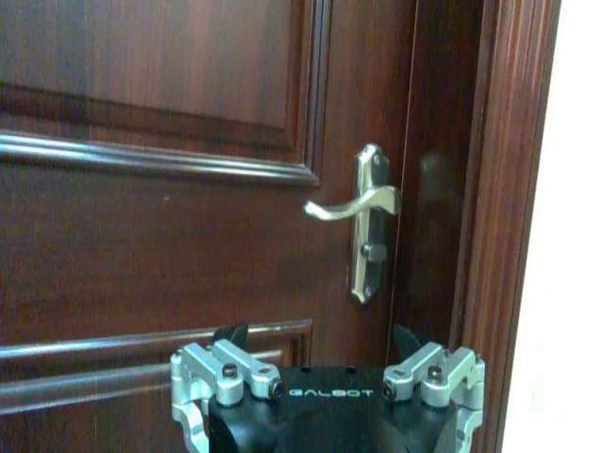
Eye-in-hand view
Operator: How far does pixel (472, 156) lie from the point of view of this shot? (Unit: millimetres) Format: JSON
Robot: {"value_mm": 307}
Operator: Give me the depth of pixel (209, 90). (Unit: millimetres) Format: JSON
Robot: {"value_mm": 309}
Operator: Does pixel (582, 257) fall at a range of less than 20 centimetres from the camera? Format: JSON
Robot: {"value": false}
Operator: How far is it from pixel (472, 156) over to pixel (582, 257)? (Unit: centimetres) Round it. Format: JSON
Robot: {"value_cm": 23}
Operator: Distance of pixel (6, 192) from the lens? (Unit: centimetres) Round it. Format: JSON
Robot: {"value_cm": 26}
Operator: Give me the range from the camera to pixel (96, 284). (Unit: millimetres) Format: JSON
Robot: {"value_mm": 291}
